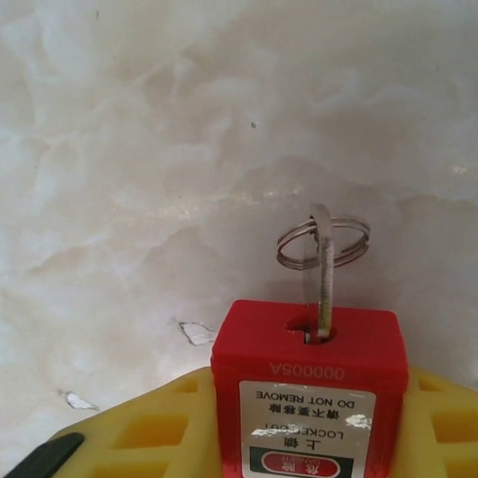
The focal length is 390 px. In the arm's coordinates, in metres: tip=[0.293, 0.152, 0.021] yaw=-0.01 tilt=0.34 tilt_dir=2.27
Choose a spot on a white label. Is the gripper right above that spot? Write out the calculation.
White label: at (301, 430)
Where the gripper would land: (296, 391)
Error right in the picture ≈ 0.004 m
Error up in the picture ≈ 0.000 m
Picture right, in the arm's axes = (cos(yaw), sin(yaw)) = (cos(-0.01), sin(-0.01)) = (1.000, -0.010)
Picture up, in the arm's axes = (-sin(yaw), cos(yaw)) = (0.010, 1.000)
Move = error right * picture right + error up * picture up = 0.004 * (1.000, -0.010) + 0.000 * (0.010, 1.000) = (0.004, 0.000) m
New position = tip + move = (0.293, 0.152) + (0.004, 0.000) = (0.297, 0.152) m
Length of the move = sqrt(0.004^2 + 0.000^2) = 0.004 m
Lined up (within 0.02 m)? 0.004 < 0.02, so yes
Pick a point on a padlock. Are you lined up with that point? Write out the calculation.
Padlock: at (310, 388)
Where the gripper would land: (296, 391)
Error right in the picture ≈ 0.006 m
Error up in the picture ≈ 0.010 m
Picture right, in the arm's axes = (cos(yaw), sin(yaw)) = (cos(-0.01), sin(-0.01)) = (1.000, -0.010)
Picture up, in the arm's axes = (-sin(yaw), cos(yaw)) = (0.010, 1.000)
Move = error right * picture right + error up * picture up = 0.006 * (1.000, -0.010) + 0.010 * (0.010, 1.000) = (0.006, 0.010) m
New position = tip + move = (0.293, 0.152) + (0.006, 0.010) = (0.299, 0.162) m
Length of the move = sqrt(0.006^2 + 0.010^2) = 0.012 m
Lined up (within 0.02 m)? 0.012 < 0.02, so yes
